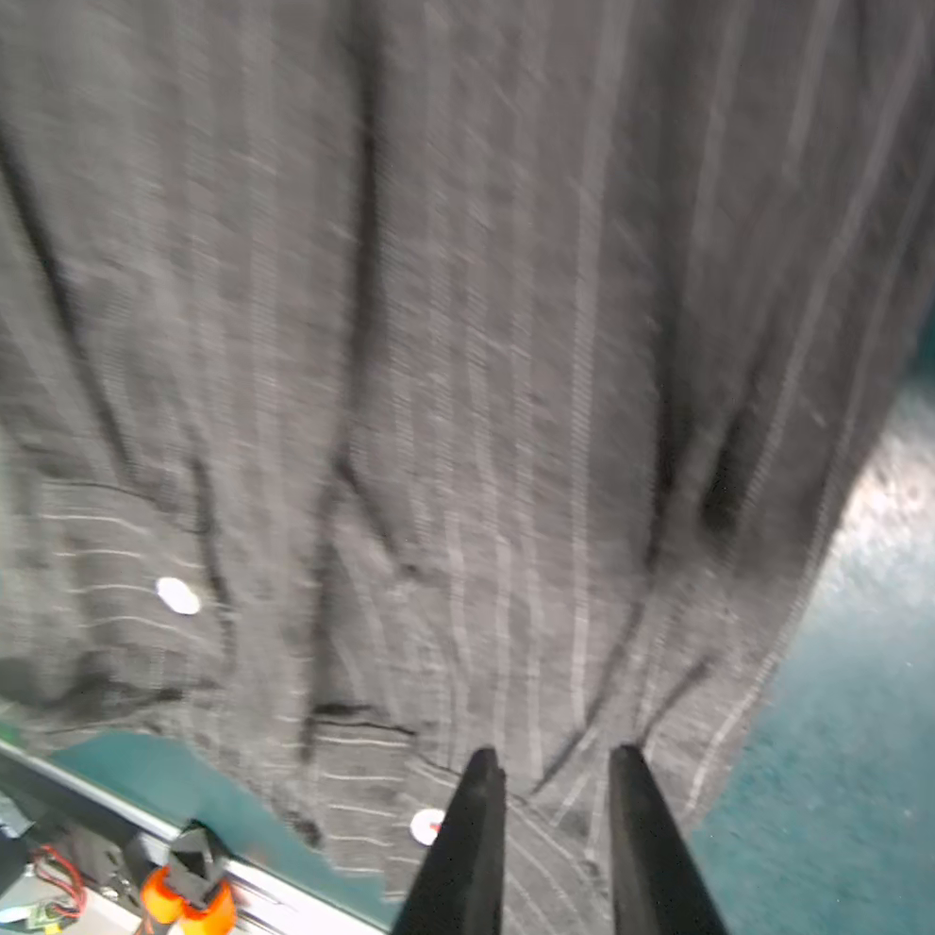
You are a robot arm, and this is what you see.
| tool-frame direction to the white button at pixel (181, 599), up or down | down |
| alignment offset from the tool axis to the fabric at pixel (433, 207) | left: 15 mm / up: 71 mm |
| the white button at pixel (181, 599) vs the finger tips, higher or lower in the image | higher |
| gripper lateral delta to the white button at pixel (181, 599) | left: 98 mm |
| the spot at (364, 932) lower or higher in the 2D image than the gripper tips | lower |
